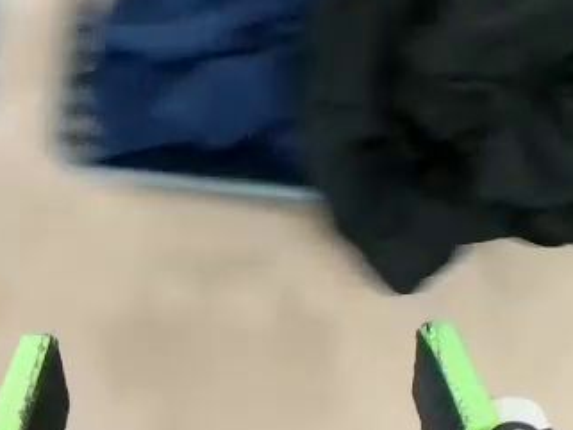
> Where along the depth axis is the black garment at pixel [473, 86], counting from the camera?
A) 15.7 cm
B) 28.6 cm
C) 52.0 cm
B
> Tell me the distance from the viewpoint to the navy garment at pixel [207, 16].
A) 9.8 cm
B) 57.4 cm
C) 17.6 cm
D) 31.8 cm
D
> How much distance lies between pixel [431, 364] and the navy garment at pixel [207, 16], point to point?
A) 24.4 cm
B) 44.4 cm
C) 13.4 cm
A
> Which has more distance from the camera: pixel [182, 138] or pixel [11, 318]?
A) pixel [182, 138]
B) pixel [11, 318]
B
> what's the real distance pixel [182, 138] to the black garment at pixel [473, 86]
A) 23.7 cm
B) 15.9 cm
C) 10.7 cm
B
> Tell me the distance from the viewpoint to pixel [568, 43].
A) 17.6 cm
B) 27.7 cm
B
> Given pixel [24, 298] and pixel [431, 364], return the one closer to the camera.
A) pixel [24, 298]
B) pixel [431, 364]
B
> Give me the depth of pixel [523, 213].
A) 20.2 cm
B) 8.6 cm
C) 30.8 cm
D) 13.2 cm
C
